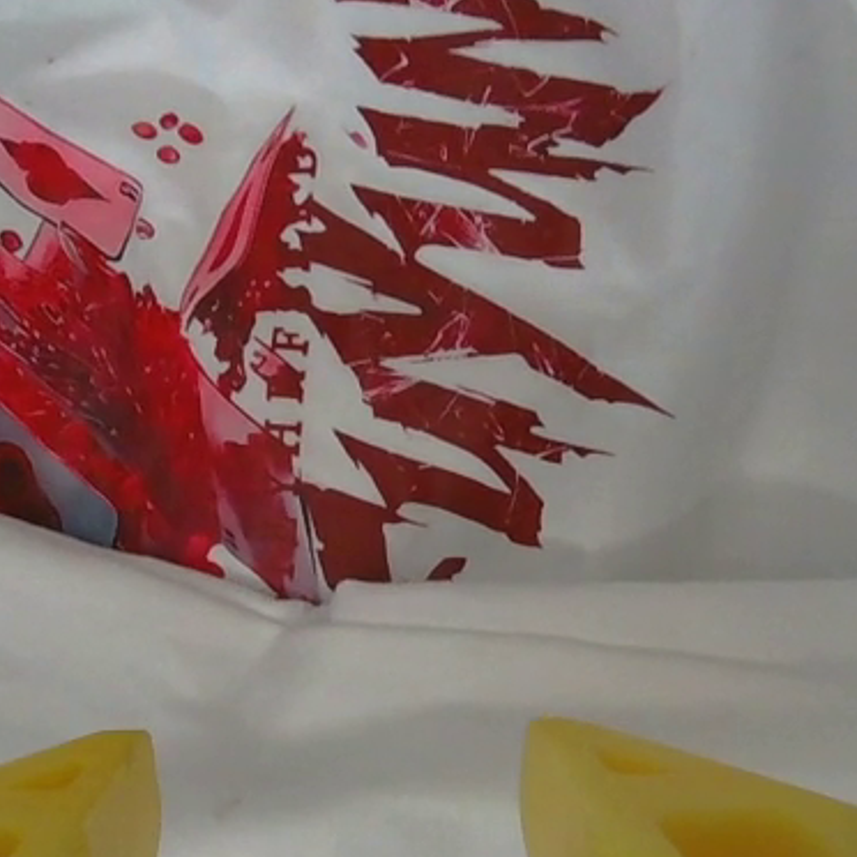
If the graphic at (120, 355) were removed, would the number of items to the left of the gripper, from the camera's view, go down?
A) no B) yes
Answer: B) yes
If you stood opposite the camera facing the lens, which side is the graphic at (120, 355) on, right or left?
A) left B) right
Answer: B) right
